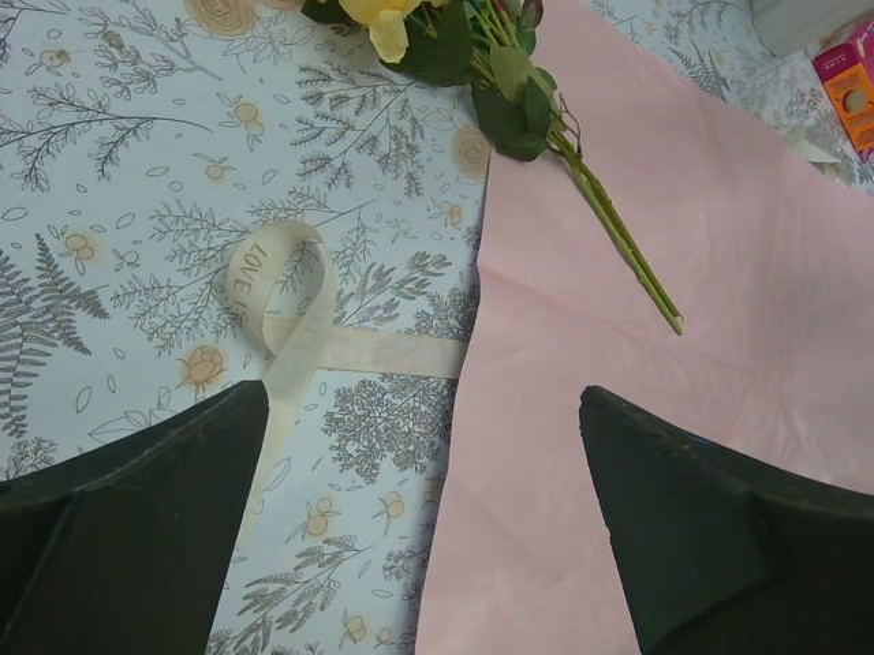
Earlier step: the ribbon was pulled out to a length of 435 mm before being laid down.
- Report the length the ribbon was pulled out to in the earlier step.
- The ribbon was pulled out to 435 mm.
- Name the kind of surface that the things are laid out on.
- A white botanical-print tablecloth
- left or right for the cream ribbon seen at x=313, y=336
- left
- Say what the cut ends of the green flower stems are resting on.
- The cut ends of the stems are resting on the pink sheet.
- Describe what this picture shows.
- Two dark gripper fingers are over a table with a pink sheet, a looped cream ribbon with lettering, and yellow flowers with green stems and leaves.
